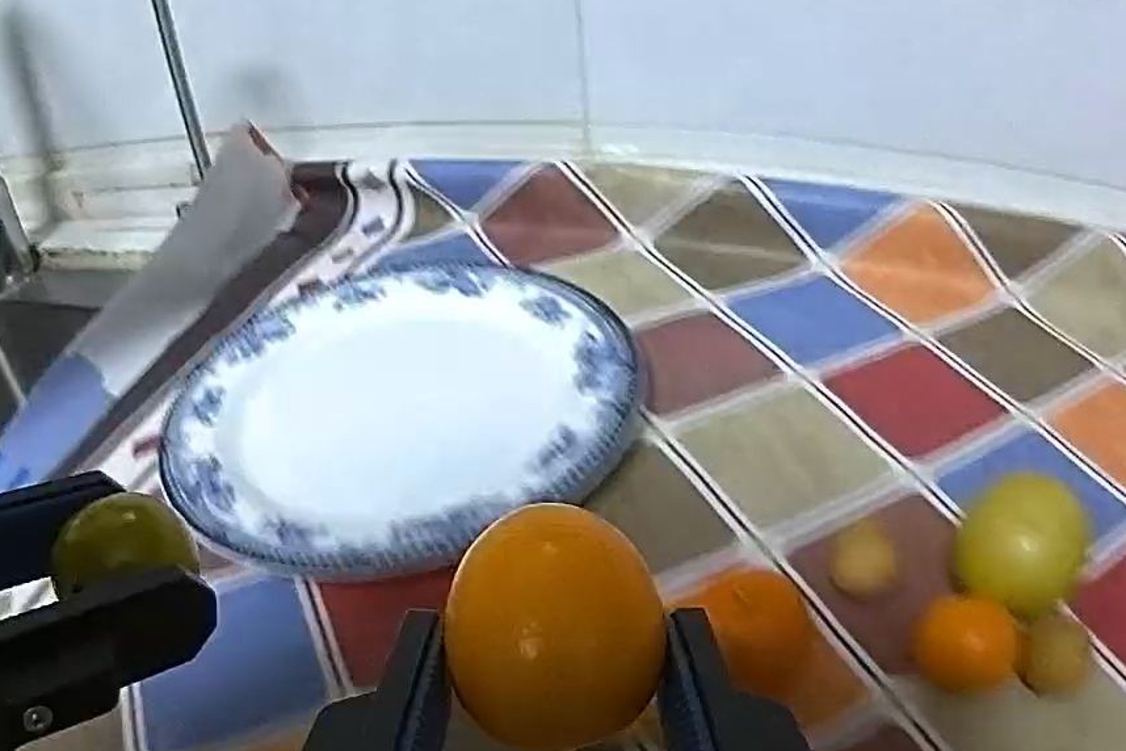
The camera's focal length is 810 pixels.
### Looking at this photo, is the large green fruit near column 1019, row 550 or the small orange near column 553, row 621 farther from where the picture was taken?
large green fruit

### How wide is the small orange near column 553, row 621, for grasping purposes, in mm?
31

